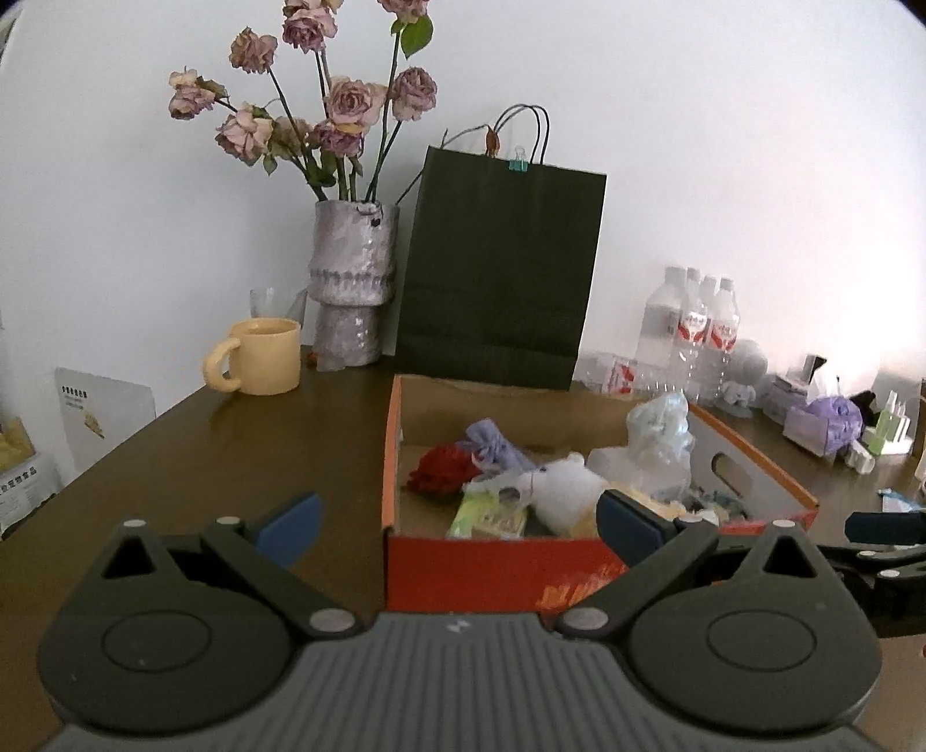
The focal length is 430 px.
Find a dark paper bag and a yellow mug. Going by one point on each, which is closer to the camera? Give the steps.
Dark paper bag: pixel (503, 246), depth ≈ 56.2 cm
Yellow mug: pixel (261, 348), depth ≈ 47.3 cm
Depths: 47.3 < 56.2
Answer: yellow mug
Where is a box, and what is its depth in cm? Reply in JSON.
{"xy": [432, 572], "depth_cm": 20.2}
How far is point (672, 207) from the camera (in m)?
0.623
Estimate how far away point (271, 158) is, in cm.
46.6
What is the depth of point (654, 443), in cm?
33.0
